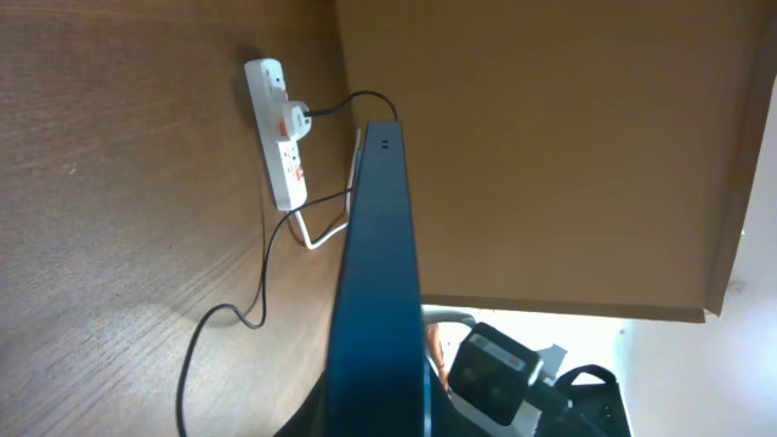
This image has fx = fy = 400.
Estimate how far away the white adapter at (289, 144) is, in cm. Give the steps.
Real span: about 20.2 cm
Opposite edges: (270, 60), (302, 203)
Span in the image = sqrt((302 - 270)^2 + (203 - 60)^2) = 147 px
Depth = focal length * real span / span in the image = 400 * 20.2 / 147 = 55.0 cm
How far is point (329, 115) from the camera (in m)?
0.773
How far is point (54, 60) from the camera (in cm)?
28.0
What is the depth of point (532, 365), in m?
0.212
